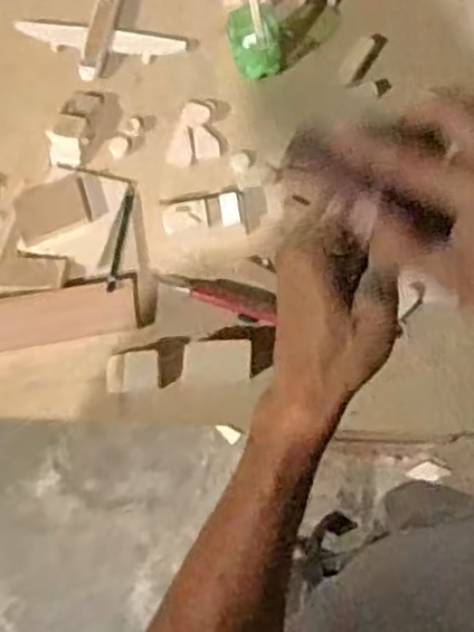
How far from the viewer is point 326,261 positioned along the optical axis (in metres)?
0.396

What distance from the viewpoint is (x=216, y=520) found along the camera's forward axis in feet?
1.376

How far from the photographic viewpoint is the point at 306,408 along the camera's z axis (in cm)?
40.5

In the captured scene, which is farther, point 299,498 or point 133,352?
point 133,352

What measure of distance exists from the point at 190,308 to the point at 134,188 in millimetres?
146

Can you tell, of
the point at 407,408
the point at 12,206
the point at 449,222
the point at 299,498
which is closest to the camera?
the point at 449,222

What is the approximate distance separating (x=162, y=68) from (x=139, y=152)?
0.108 meters

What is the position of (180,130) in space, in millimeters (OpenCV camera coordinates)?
(-62, -207, 770)

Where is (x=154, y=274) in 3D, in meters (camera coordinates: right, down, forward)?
(-0.083, -0.049, 0.752)

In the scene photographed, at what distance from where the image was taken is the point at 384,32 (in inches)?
30.70

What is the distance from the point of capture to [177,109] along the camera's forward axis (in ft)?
2.570

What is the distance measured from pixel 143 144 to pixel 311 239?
0.428 metres

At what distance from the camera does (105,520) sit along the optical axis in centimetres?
149.2

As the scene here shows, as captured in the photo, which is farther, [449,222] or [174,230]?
[174,230]

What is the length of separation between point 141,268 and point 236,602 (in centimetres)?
41.8

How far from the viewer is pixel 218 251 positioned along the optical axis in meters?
0.741

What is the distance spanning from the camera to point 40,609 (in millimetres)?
1482

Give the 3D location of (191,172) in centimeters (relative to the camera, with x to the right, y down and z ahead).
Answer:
(-4.8, -15.8, 76.3)

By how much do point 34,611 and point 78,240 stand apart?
0.953 m

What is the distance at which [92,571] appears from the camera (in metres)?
1.482

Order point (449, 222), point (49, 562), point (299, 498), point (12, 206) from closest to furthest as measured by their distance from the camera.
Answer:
point (449, 222), point (299, 498), point (12, 206), point (49, 562)

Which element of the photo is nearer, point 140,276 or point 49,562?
point 140,276

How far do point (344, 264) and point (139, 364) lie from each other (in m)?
0.368
